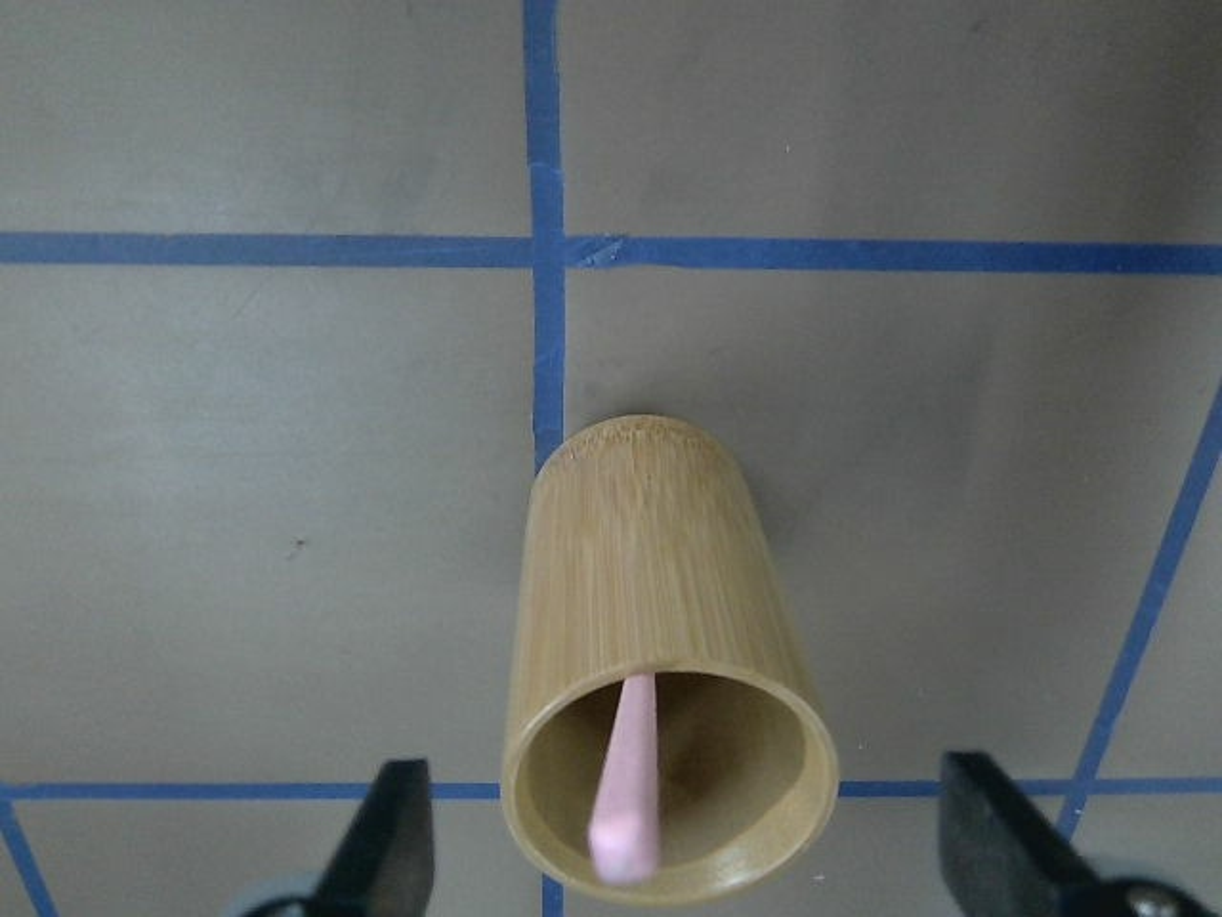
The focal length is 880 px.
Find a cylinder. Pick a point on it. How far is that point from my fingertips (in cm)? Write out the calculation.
Where the fingertips would meet: at (681, 784), depth ≈ 16.0 cm
Cylinder: at (646, 564), depth ≈ 22.8 cm
Ahead = object depth - fingertip depth = 22.8 - 16.0 = 6.8 cm
Right of the fingertips ≈ -0.5 cm
Down from the fingertips ≈ -3.1 cm
Distance = sqrt(ahead^2 + right^2 + down^2) = sqrt(6.8^2 + (-0.5)^2 + (-3.1)^2) = 7.5 cm
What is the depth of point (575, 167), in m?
0.268
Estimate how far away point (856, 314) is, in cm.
29.2
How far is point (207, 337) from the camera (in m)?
0.291
